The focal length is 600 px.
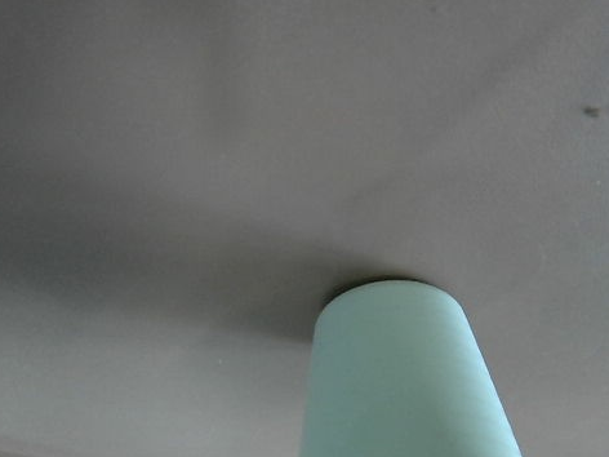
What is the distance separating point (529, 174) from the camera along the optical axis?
0.585 ft

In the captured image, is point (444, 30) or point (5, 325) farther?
point (5, 325)

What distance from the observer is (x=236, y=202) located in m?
0.185

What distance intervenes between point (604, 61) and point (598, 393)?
193mm

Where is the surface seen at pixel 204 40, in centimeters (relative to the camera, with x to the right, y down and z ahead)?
(-2.4, -4.5, 14.5)

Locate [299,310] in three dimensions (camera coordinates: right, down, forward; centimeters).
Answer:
(-0.2, 3.2, 22.9)

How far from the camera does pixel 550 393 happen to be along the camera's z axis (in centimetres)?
28.4

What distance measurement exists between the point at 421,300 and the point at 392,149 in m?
0.063

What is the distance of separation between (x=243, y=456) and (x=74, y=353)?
129mm

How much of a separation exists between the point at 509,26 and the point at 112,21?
9.4 cm

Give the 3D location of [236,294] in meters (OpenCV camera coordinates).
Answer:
(-0.025, 0.025, 0.221)

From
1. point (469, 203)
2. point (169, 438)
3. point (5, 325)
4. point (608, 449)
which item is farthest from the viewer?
point (608, 449)

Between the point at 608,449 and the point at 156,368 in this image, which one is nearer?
the point at 156,368

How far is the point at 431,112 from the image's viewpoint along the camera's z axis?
6.33 inches

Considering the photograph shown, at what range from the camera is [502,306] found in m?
0.230

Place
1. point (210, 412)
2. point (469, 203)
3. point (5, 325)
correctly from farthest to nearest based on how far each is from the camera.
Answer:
point (210, 412) → point (5, 325) → point (469, 203)

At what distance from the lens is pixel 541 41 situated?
0.477 feet

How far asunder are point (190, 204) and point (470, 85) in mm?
90

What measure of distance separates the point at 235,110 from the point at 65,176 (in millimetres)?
57

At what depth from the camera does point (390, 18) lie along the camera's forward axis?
0.141 m

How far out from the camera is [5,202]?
18.4 cm

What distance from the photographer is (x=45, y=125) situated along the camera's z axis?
163 mm

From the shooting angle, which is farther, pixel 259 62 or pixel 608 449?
pixel 608 449
